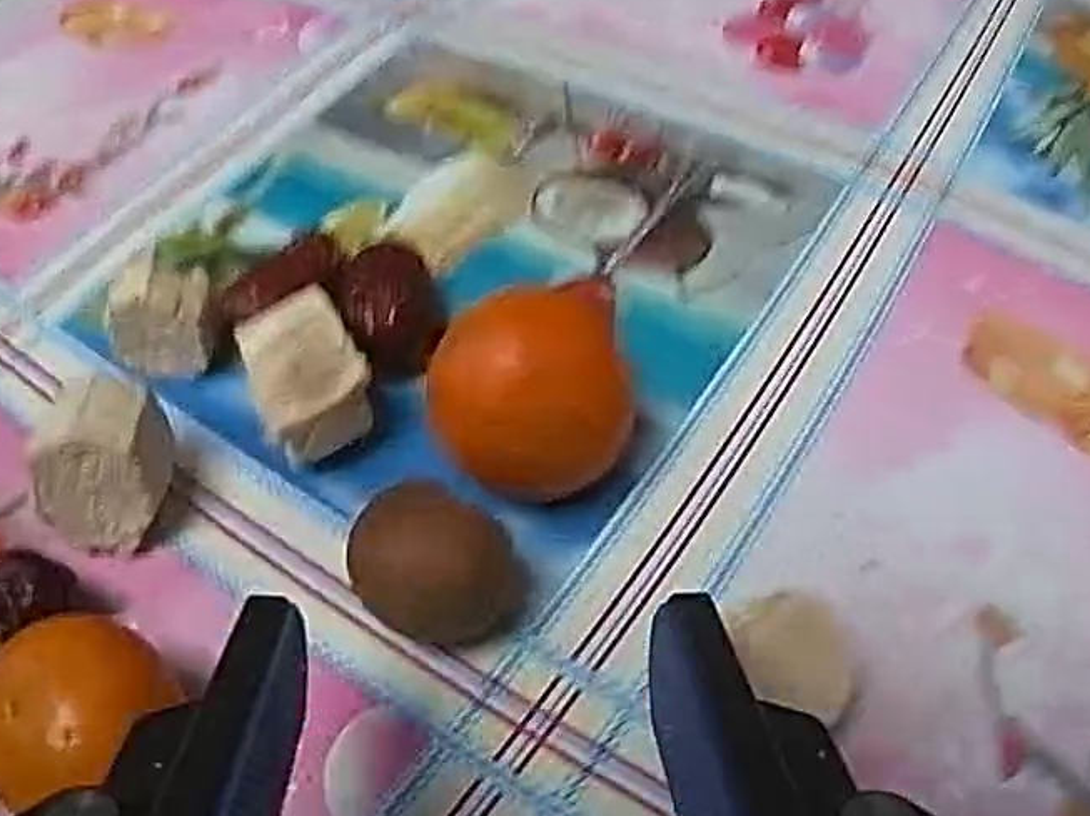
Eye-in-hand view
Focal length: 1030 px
Prompt: Does the brown round fruit seen at (431, 566) measure wider than 4.5 cm across?
(a) Yes
(b) No
Response: b

Prompt: distance from camera to the brown round fruit seen at (431, 566)?
(a) 14.1 cm
(b) 44.0 cm
(c) 77.7 cm
(d) 24.9 cm
Response: a

